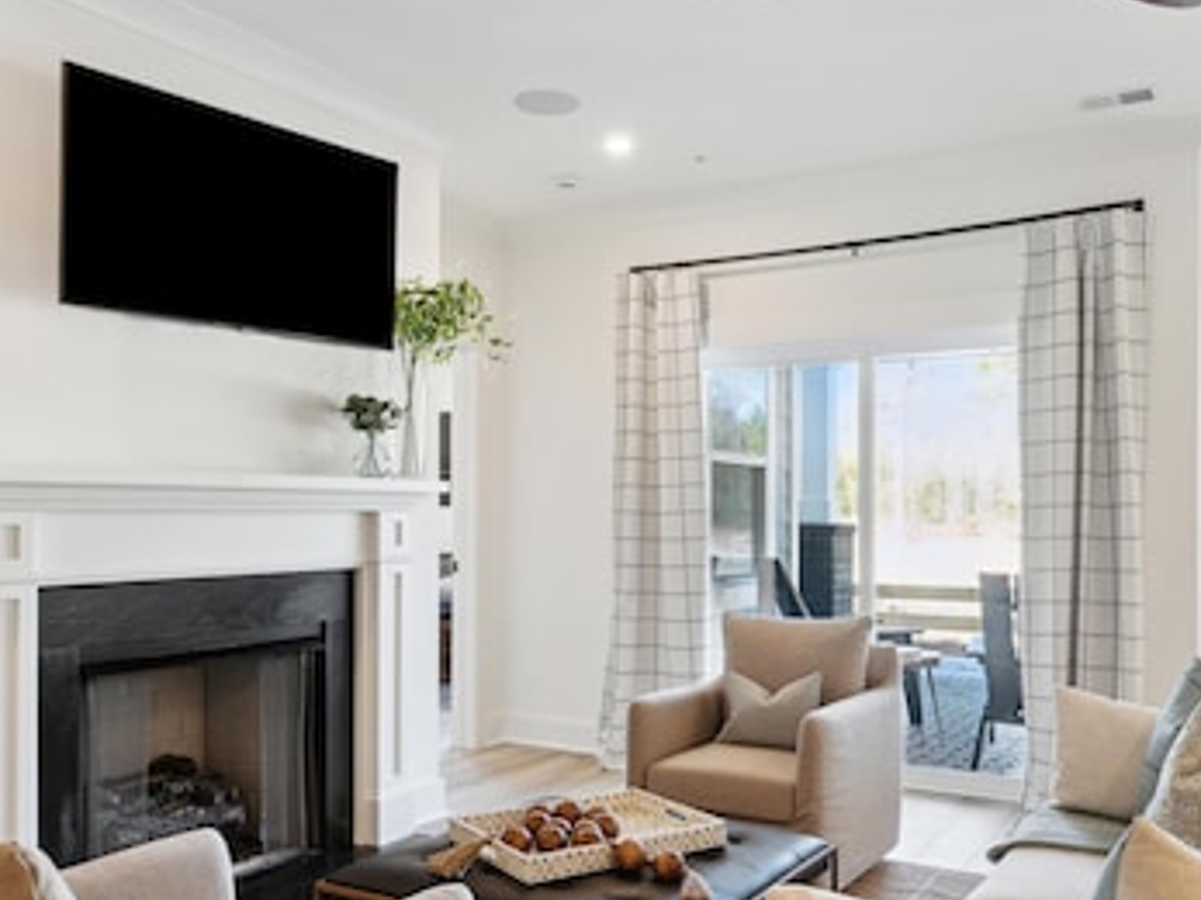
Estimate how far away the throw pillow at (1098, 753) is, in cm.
305.3
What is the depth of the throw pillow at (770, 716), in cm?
397.1
